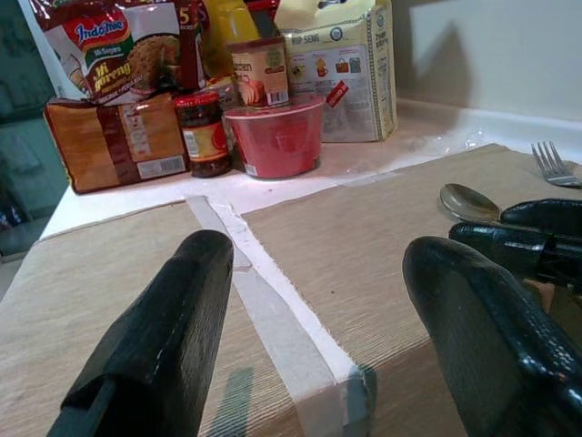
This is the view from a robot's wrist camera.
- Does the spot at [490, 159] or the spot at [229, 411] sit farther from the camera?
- the spot at [490, 159]
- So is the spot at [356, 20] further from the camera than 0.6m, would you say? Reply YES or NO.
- NO
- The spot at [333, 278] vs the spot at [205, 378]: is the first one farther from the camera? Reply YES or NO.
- YES
